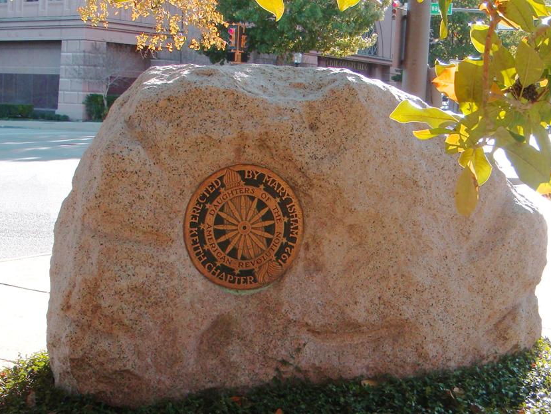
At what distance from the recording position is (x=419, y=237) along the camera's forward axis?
13.8 ft

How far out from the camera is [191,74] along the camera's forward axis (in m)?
4.05

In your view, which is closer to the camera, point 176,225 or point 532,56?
point 532,56

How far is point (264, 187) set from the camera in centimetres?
407

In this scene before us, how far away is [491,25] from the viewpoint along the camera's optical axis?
217cm

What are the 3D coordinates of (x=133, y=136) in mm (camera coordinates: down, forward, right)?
(-386, 3874, -779)

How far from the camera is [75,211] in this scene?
396 centimetres

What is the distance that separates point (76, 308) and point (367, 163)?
72.2 inches

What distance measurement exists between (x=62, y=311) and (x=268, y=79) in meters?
1.82

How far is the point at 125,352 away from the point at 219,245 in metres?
0.78

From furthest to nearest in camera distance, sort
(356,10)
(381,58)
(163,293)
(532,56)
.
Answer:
(381,58) → (356,10) → (163,293) → (532,56)

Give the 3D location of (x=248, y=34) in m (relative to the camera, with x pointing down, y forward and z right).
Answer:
(-7.38, 30.06, -1.14)

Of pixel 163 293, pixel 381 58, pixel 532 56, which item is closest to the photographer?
pixel 532 56

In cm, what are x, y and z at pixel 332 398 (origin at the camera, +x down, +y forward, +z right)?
(110, 404, 33)

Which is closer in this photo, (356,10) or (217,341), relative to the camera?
(217,341)

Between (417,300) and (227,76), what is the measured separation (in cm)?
174

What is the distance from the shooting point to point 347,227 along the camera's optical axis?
13.5 feet

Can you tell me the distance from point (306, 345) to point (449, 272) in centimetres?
98

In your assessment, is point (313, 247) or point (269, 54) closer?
point (313, 247)

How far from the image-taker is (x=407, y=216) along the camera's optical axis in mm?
4187

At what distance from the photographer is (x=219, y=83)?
3994 mm

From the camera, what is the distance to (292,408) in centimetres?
390

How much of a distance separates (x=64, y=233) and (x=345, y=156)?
171 centimetres
